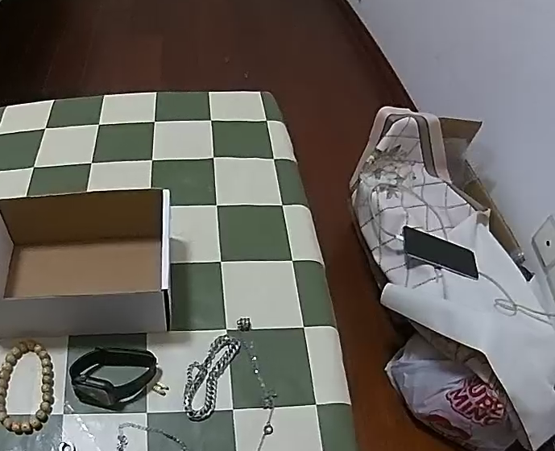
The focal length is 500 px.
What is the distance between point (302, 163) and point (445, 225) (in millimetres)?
471

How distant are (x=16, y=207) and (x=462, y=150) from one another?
3.029 feet

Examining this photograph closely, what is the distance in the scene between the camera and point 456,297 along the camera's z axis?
82.3 cm

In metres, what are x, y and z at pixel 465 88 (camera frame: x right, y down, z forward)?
(0.480, -0.370, 1.189)

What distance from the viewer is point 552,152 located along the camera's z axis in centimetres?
88.5

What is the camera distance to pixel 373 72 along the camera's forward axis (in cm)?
174.3

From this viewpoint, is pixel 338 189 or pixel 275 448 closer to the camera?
pixel 275 448

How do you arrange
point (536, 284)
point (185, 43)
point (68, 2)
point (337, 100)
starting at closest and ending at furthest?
point (536, 284) → point (337, 100) → point (185, 43) → point (68, 2)

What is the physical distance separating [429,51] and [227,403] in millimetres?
1255

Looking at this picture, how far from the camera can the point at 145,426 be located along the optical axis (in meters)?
0.392

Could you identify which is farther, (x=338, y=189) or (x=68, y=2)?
(x=68, y=2)

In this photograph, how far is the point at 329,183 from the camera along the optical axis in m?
1.302

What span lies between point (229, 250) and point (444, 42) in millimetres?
1059

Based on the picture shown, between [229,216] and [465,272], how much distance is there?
53.0 centimetres

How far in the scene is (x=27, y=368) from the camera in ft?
1.339

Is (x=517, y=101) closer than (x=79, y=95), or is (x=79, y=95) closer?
(x=517, y=101)

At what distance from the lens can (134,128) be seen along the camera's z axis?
2.124 feet

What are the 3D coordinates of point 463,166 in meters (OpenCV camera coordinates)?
(0.425, -0.149, 1.087)

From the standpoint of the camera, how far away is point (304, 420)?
0.418 m

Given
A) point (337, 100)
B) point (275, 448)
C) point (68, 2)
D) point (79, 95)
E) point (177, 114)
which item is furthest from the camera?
point (68, 2)

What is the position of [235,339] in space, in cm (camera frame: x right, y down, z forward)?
(-3.9, 10.7, 45.9)

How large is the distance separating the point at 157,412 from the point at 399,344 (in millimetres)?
712

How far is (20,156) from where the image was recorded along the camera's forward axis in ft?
1.938
